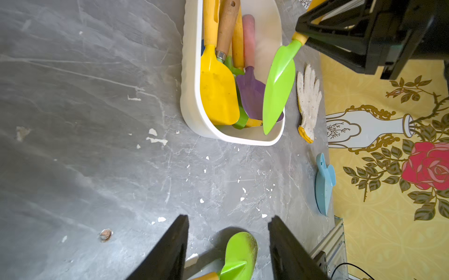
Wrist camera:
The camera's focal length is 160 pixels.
Tell me the distance from the camera to the purple shovel at pixel (247, 81).
[A] 41.5 cm [B] 23.9 cm [C] 13.8 cm
[B]
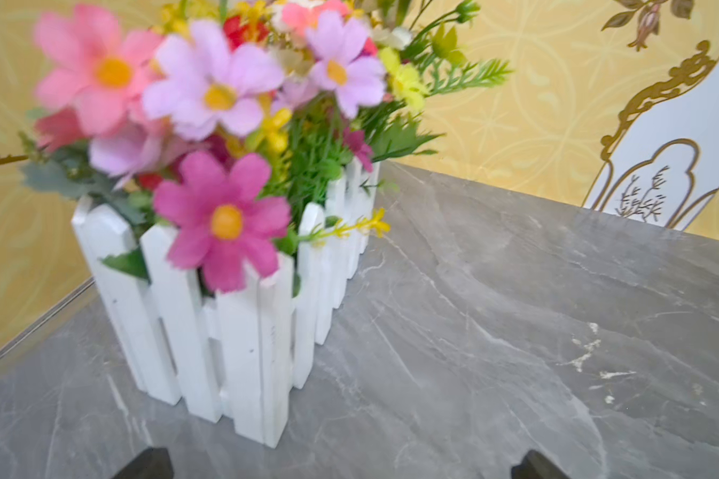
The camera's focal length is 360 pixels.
Tell me the distance from the camera to the white picket planter at pixel (223, 351).
[A] 9.7 cm [B] 5.8 cm [C] 26.3 cm [D] 15.9 cm
[D]
